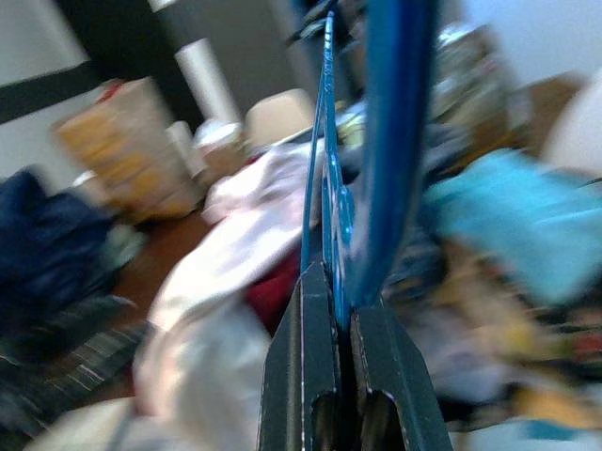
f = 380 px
Determine whether the spot at pixel [377, 358] or the spot at pixel [108, 140] is closer to the camera. spot at pixel [377, 358]
Tell me the distance from the viewpoint to the spot at pixel [406, 388]. (in millimeters) Digits only. 65
Tell me which of the spot at pixel [163, 400] and the spot at pixel [363, 420] sits nearer to the lens. spot at pixel [363, 420]
How far into the scene is the spot at pixel [87, 170], counting from the camera? (in millimeters) Digits only. 847
Could you estimate how far the spot at pixel [113, 183] is from the camera? (in millimeters) Digits only. 836
